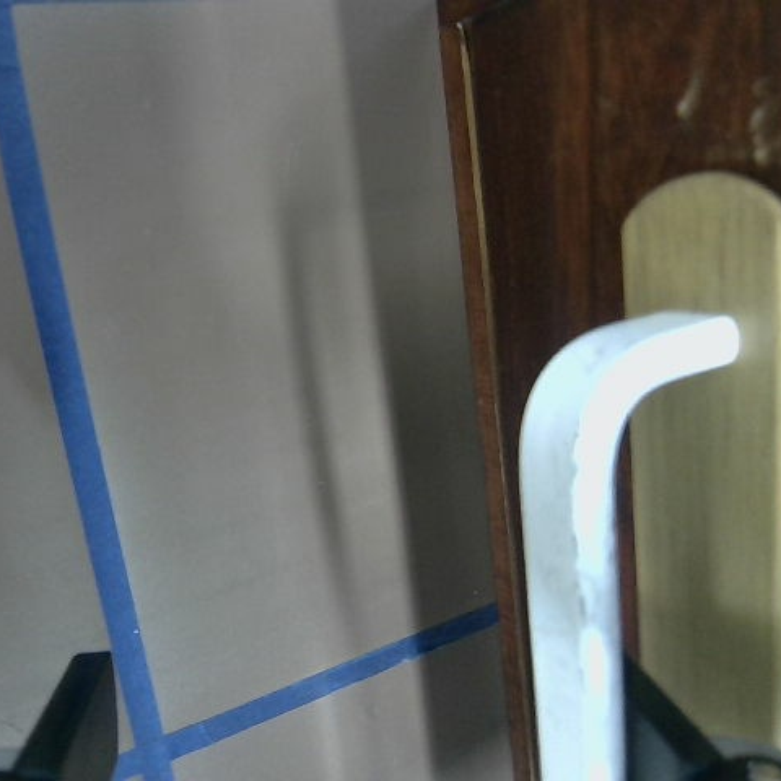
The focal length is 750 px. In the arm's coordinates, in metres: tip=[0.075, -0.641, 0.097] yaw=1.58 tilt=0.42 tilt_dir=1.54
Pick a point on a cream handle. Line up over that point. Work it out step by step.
Cream handle: pixel (570, 537)
Spot straight below the gripper: (196, 532)
Offset right in the picture ~ 0.021 m
Offset up in the picture ~ 0.037 m
Picture right, in the arm's axes = (cos(yaw), sin(yaw)) = (cos(1.58), sin(1.58)) = (-0.009, 1.000)
Picture up, in the arm's axes = (-sin(yaw), cos(yaw)) = (-1.000, -0.009)
Move = offset right * picture right + offset up * picture up = 0.021 * (-0.009, 1.000) + 0.037 * (-1.000, -0.009) = (-0.037, 0.021) m
Target = tip + move = (0.075, -0.641) + (-0.037, 0.021) = (0.038, -0.620) m
Distance to move = sqrt((-0.037)**2 + 0.021**2) = 0.043 m
Lined up before moving (within 0.02 m)? 0.043 >= 0.02, so no
